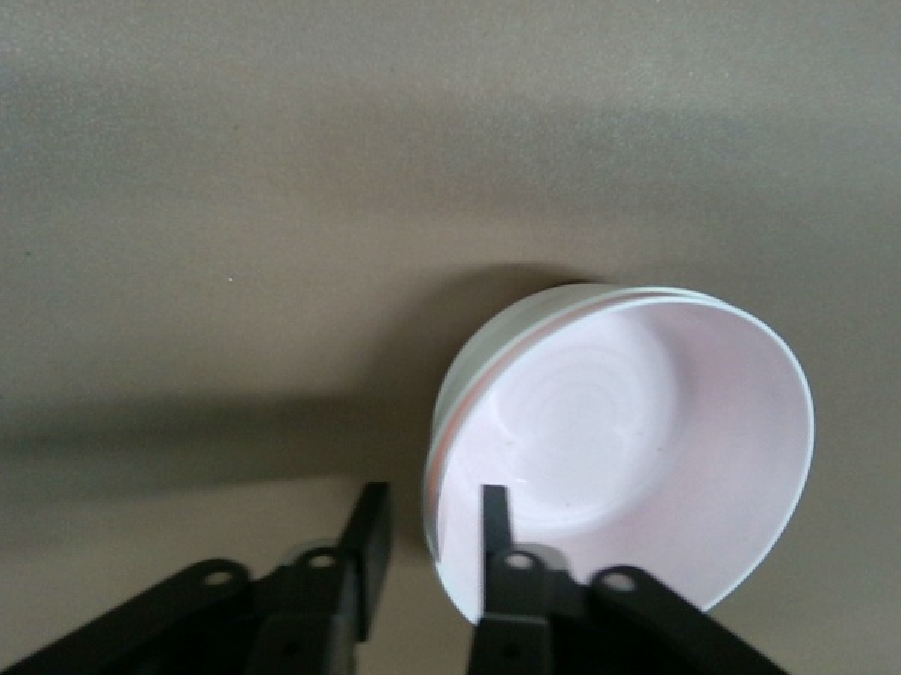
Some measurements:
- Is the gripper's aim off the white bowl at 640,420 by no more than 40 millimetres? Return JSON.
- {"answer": false}
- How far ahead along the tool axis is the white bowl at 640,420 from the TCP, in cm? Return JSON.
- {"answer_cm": 3.1}
